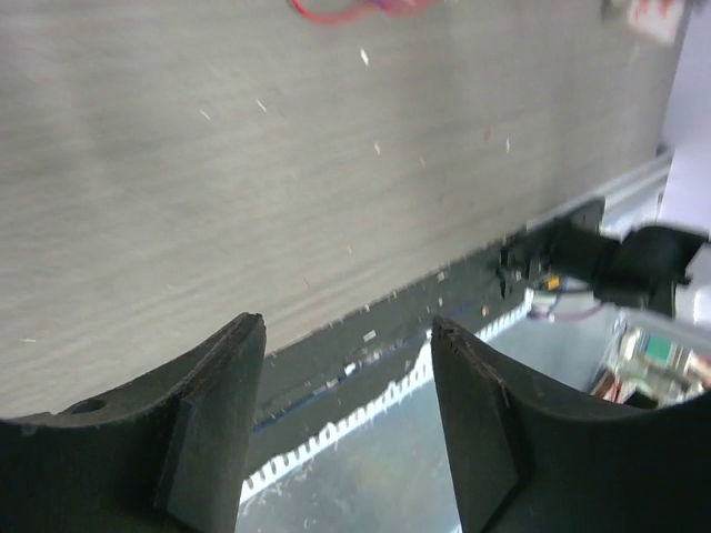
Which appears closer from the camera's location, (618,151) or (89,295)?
(89,295)

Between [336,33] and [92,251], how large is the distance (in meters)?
0.190

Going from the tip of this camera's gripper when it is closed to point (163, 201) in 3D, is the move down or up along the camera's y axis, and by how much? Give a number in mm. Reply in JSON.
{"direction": "up", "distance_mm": 56}

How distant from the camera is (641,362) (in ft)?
2.553

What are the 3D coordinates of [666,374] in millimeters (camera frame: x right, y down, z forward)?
(538, 184, 749)

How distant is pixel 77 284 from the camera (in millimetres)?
230

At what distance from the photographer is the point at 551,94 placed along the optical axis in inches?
16.67

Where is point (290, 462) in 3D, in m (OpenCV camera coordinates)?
(-0.058, 0.169, 0.378)

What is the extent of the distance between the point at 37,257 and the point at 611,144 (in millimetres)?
591

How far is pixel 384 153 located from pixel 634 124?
1.369ft

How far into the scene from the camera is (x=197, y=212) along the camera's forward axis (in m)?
0.256

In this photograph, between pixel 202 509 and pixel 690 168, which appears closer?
pixel 202 509

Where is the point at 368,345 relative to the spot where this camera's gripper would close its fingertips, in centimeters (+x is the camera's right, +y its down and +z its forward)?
(1.4, 5.1, 24.1)

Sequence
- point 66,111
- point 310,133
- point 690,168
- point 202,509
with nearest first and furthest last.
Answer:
point 202,509 < point 66,111 < point 310,133 < point 690,168

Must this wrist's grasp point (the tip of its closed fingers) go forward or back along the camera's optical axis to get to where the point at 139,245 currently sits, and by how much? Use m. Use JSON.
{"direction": "forward", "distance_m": 0.093}

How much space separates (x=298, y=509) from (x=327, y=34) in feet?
1.304

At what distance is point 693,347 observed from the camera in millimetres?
692

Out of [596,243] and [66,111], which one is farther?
[596,243]

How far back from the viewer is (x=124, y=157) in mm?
223

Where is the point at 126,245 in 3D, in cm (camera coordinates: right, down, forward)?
(-12.7, -1.3, 23.8)

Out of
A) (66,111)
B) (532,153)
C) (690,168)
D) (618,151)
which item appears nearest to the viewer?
(66,111)

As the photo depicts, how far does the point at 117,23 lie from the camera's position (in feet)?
0.661

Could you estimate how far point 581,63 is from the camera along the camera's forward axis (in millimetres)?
435

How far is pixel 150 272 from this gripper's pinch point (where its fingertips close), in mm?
156

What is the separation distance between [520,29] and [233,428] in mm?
391

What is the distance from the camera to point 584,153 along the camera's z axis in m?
0.501

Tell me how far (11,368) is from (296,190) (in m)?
0.186
